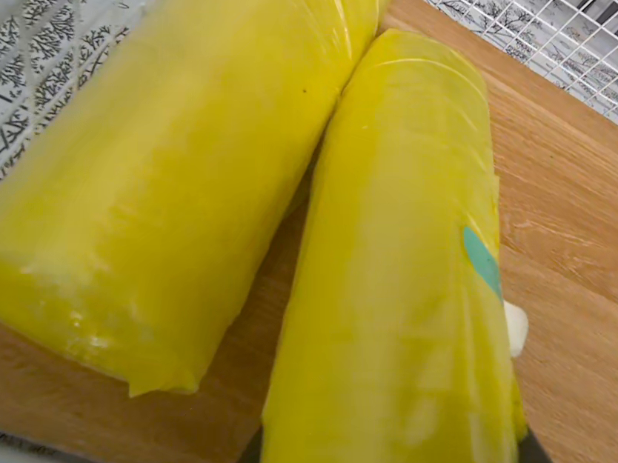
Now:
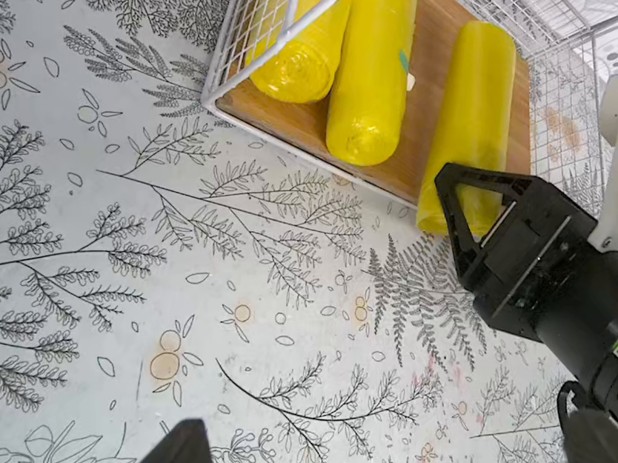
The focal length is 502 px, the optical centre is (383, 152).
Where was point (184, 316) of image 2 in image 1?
out of view
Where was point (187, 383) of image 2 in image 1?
out of view
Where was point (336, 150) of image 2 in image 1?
out of view
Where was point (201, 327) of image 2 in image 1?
out of view
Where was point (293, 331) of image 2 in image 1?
out of view
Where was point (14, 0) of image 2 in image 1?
out of view
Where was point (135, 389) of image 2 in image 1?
out of view
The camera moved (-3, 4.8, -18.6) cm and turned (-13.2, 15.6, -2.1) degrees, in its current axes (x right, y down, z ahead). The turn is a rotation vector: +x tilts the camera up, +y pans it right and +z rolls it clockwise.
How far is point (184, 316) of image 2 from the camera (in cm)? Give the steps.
Same point in image 1: out of view, so can't triangulate
Depth by eye ≈ 23.6 cm
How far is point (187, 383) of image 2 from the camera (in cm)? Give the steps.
Same point in image 1: out of view, so can't triangulate
Depth by eye ≈ 23.0 cm
